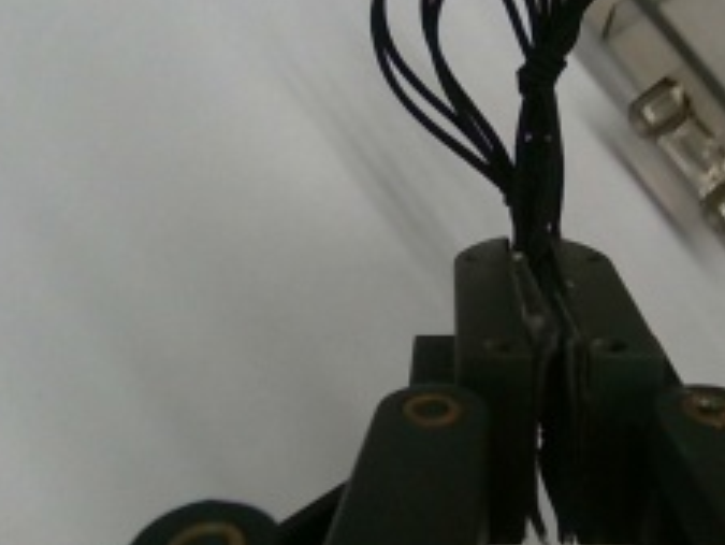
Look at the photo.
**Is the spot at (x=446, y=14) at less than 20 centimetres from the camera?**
Yes

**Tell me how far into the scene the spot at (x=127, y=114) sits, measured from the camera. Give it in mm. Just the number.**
177

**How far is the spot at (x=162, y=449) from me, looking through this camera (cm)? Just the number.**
16.8

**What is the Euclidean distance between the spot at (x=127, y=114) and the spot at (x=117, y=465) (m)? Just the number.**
0.082

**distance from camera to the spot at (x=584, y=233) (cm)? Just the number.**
15.6

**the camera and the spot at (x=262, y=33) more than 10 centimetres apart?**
Yes

